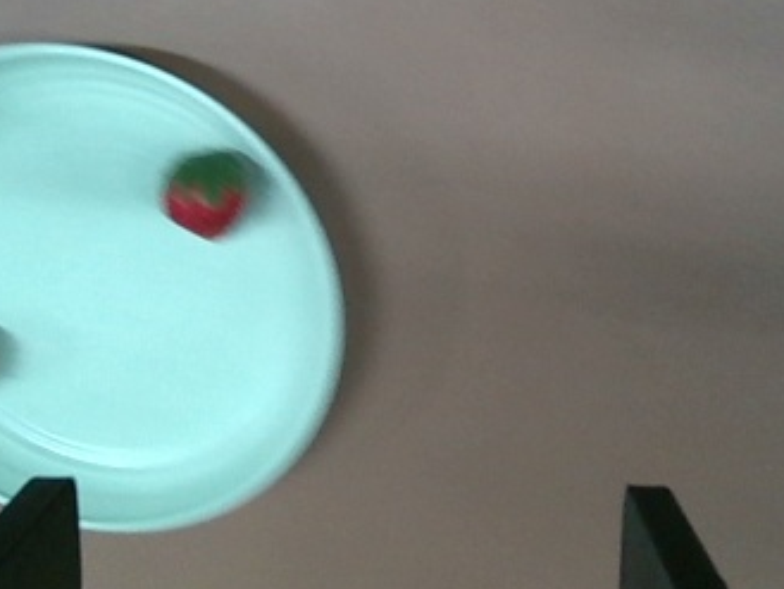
- my fingertips and the pale mint-green plate at pixel (117, 466), less than 5 inches apart?
A. Yes B. No
- B. No
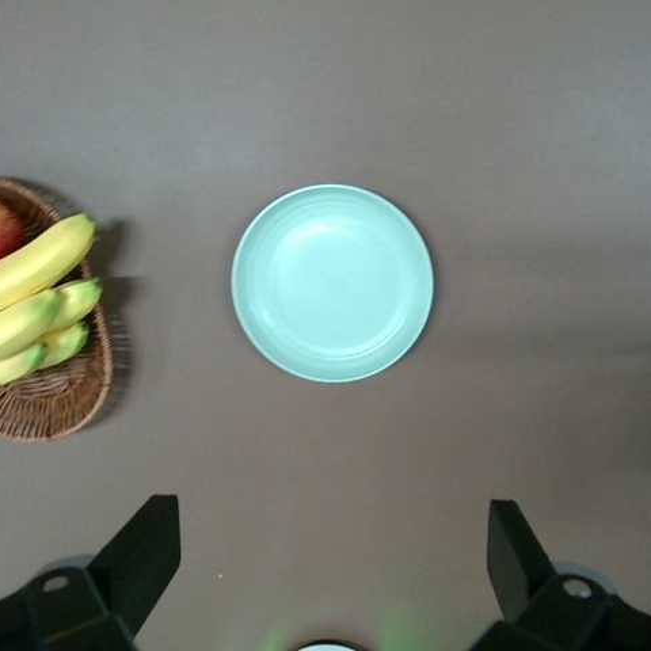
- my fingertips and the plate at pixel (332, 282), less than 25 inches apart?
A. Yes B. No
- A. Yes
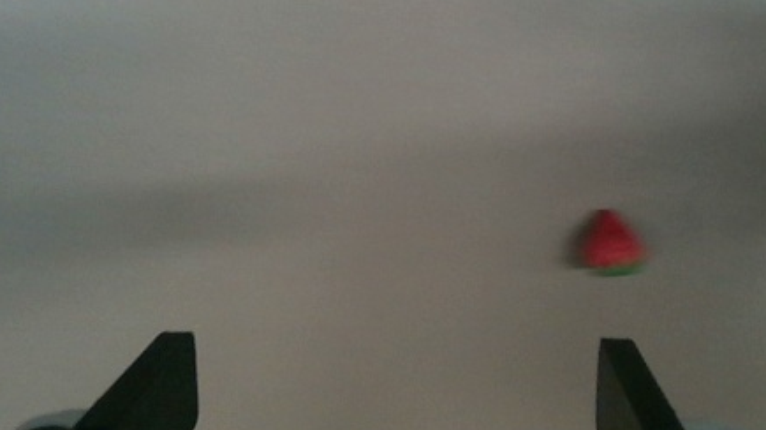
- my fingertips and the red wedge, less than 20 inches apart?
A. Yes B. No
- A. Yes
